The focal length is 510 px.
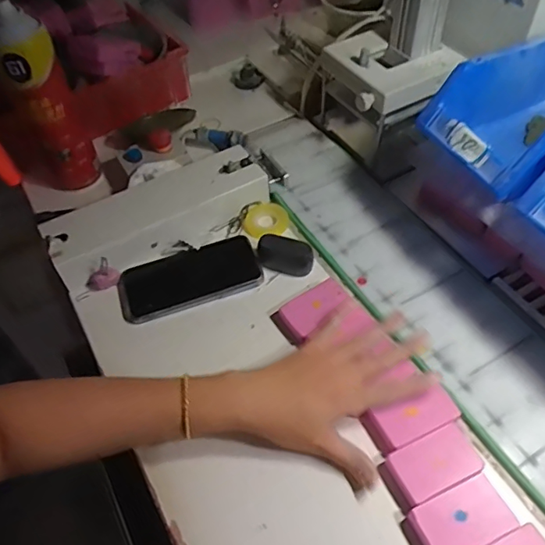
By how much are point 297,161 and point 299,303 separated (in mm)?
216

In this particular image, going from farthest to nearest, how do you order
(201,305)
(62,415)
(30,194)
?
(30,194)
(201,305)
(62,415)

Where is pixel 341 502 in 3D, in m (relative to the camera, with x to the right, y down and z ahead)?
(0.056, 0.185, 0.413)

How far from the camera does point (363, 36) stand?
63.5cm

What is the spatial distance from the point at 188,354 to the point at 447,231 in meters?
0.322

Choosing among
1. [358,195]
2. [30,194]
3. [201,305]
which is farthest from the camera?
[30,194]

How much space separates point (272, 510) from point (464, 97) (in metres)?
0.407

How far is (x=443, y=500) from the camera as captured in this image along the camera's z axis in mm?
395

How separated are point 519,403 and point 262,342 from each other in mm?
243

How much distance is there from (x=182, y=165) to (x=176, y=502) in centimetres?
39.4

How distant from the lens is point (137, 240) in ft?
1.850

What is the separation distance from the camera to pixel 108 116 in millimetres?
747

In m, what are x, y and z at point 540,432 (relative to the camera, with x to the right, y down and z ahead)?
(0.227, 0.136, 0.435)

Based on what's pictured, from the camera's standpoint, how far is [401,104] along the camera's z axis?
0.592 meters

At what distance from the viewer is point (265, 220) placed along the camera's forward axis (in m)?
0.609

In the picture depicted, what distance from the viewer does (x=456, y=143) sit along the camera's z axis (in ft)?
1.528

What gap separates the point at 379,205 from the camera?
0.619m

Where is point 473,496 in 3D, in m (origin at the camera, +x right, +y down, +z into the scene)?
(0.155, 0.172, 0.395)

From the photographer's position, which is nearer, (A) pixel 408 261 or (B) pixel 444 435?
(B) pixel 444 435

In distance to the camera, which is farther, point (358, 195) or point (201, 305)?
point (358, 195)

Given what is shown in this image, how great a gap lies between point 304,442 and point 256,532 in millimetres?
78

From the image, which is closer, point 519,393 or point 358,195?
point 519,393

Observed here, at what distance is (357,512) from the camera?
1.339 feet
